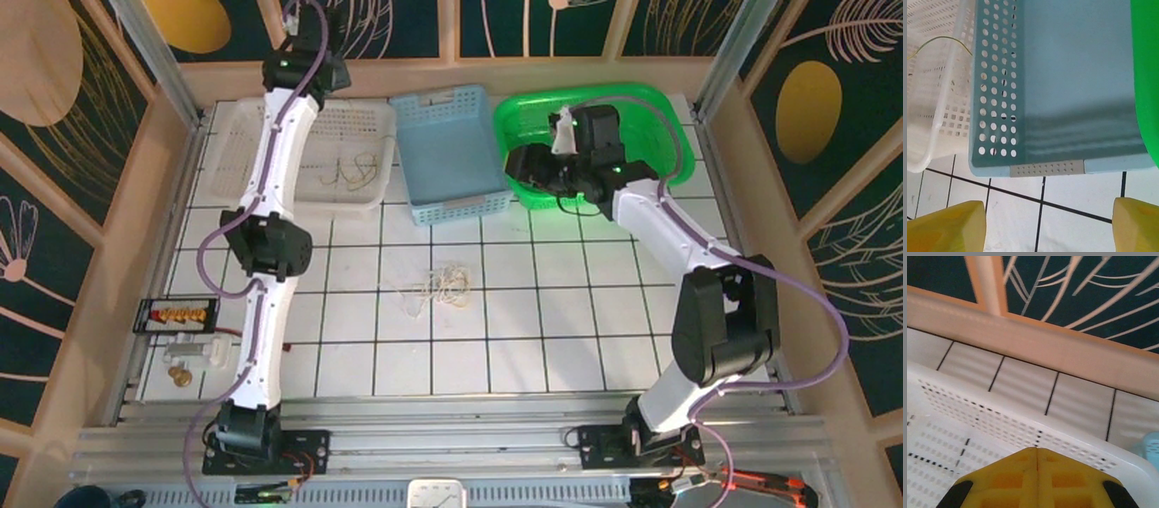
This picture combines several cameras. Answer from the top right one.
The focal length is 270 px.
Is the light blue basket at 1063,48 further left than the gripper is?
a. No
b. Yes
a
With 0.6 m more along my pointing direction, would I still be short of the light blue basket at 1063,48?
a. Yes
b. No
b
